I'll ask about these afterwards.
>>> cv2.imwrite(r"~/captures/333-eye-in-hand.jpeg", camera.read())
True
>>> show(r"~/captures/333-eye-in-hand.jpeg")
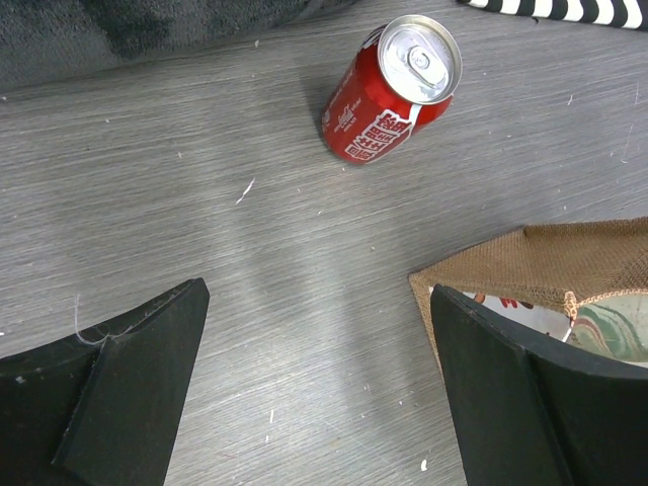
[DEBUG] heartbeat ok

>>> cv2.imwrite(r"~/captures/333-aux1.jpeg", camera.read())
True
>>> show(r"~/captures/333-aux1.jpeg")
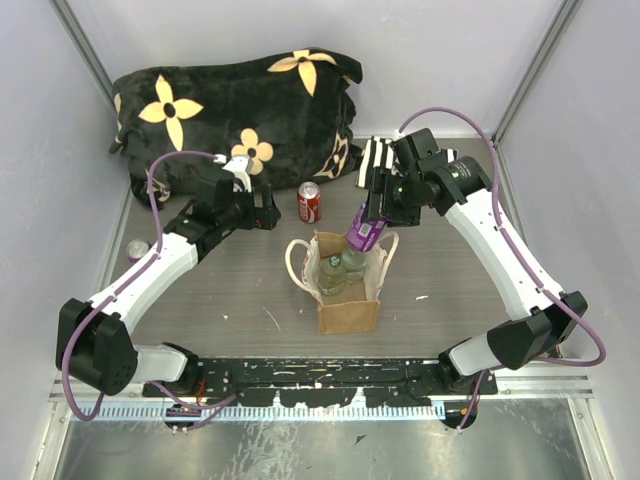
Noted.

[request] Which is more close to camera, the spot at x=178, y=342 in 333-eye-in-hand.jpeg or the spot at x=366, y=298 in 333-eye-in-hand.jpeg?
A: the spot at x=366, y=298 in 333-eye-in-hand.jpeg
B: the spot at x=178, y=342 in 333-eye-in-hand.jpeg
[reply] B
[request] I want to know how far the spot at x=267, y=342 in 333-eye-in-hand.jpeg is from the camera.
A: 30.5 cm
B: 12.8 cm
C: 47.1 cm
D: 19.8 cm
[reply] A
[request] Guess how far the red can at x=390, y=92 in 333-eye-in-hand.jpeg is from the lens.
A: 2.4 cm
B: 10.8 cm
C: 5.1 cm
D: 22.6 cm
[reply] D
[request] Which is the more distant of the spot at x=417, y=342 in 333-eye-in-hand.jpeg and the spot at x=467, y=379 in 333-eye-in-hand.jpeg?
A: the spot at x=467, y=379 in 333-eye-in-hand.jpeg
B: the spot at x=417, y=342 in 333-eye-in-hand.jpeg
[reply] B
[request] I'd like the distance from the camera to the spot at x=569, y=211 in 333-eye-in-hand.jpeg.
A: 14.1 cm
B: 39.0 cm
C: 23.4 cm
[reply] B
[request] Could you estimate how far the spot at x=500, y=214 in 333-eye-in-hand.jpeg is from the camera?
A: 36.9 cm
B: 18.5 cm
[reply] A
